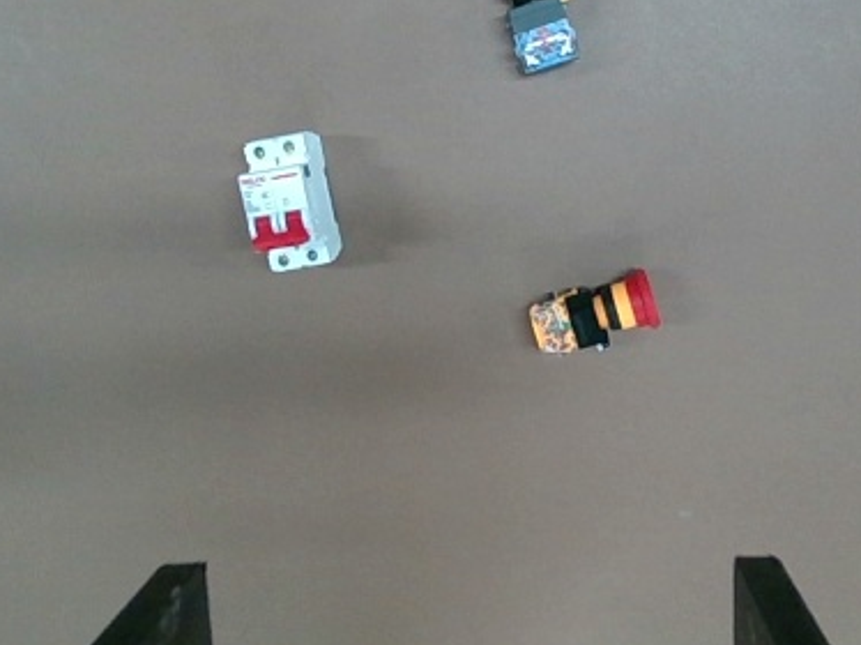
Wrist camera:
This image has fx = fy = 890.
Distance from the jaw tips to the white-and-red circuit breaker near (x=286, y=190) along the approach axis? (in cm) 33.9
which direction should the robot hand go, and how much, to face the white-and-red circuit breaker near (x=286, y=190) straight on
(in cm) left: 12.1 / up: 5.4
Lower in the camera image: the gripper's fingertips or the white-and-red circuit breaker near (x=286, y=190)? the gripper's fingertips
